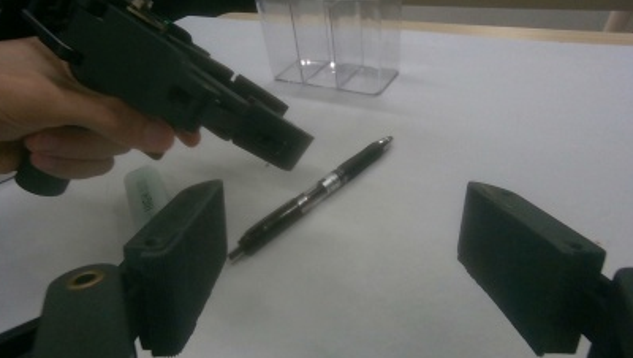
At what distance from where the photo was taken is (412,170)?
0.801 feet

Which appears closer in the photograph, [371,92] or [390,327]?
[390,327]

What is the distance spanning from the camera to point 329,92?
34.7 centimetres

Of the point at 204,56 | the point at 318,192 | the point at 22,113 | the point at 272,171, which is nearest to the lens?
the point at 22,113

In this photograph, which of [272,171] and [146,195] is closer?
[146,195]

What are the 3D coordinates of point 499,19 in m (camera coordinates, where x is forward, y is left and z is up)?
(1.538, -0.816, 0.711)

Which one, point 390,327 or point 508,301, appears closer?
point 508,301

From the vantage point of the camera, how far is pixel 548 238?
0.070 metres

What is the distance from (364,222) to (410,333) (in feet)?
0.234

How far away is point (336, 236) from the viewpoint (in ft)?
0.684

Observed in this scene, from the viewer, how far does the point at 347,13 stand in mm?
287

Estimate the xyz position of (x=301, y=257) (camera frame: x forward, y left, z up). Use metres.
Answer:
(0.200, 0.009, -0.046)

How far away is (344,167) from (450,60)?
8.35 inches

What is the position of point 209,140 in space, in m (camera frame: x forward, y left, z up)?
(0.306, 0.096, 0.035)

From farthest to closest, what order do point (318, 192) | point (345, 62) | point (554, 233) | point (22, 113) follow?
point (345, 62), point (318, 192), point (22, 113), point (554, 233)

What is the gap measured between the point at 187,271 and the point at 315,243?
0.455 feet

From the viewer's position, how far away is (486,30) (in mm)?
472

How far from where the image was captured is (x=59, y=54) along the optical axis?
0.132m

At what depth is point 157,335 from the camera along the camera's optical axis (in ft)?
0.221

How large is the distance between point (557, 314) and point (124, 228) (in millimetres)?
246

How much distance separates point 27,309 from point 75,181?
12.2cm

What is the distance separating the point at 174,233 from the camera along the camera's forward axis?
0.069 meters

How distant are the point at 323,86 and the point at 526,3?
1552 millimetres
